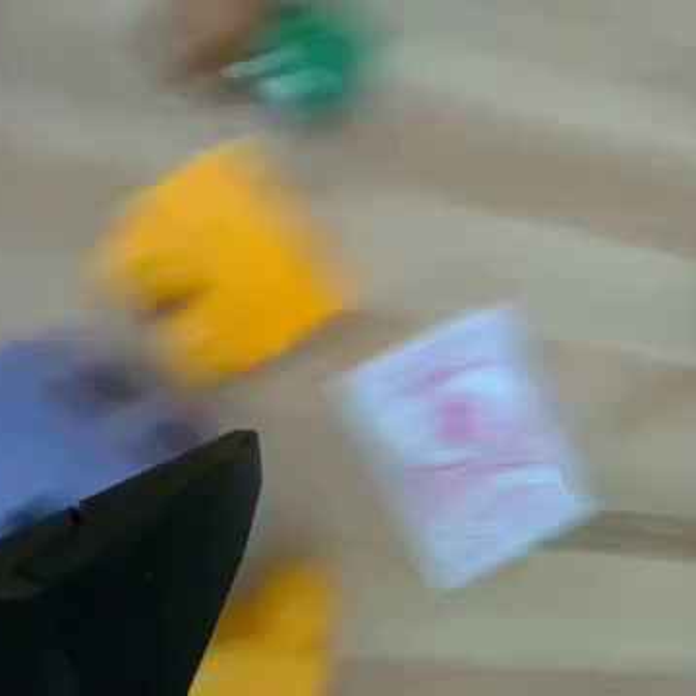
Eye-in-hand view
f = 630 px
Query: Please give the horizontal and the vertical move that line up the jaws with the yellow plastic block at 209,258.
Result: 8.1 cm left / 1.5 cm up
